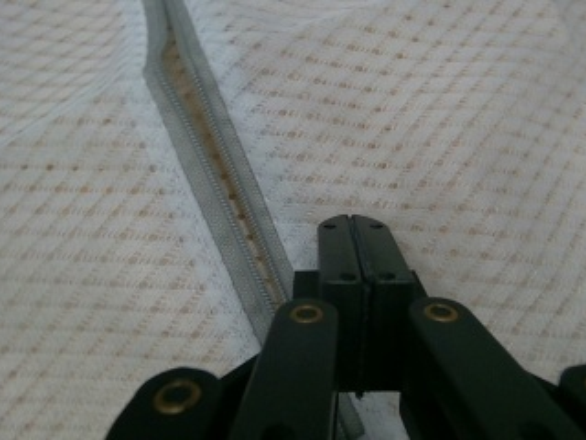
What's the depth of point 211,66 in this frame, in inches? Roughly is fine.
5
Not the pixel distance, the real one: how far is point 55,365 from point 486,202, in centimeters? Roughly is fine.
14
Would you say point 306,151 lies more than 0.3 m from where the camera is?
No.
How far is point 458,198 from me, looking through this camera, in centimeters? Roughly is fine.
13
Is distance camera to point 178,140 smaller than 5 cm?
No.
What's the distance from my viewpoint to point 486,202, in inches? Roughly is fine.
5
